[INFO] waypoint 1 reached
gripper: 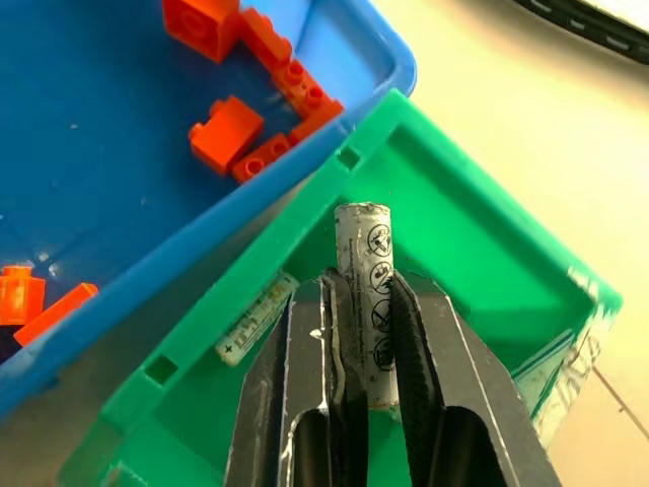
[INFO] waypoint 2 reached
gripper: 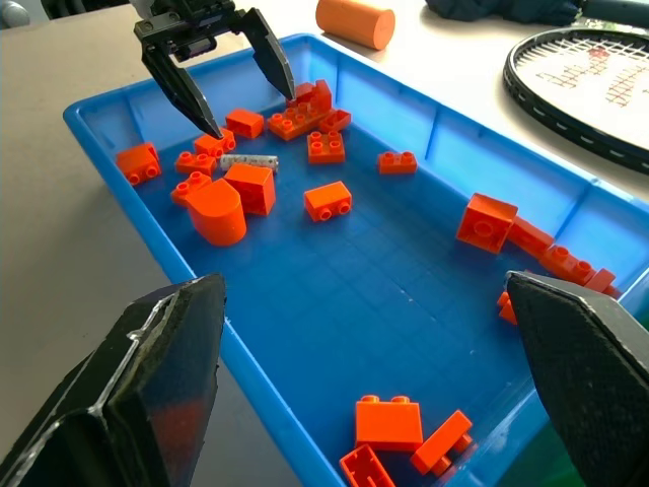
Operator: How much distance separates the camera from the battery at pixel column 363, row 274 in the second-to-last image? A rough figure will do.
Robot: 0.09 m.
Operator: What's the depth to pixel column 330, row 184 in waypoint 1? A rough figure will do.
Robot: 0.13 m.
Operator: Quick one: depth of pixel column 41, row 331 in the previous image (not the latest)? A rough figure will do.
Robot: 0.15 m.
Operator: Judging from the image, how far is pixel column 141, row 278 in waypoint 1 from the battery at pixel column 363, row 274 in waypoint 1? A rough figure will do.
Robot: 0.07 m.
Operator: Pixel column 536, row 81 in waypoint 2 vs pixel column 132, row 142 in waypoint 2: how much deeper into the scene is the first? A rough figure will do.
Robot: 0.09 m.
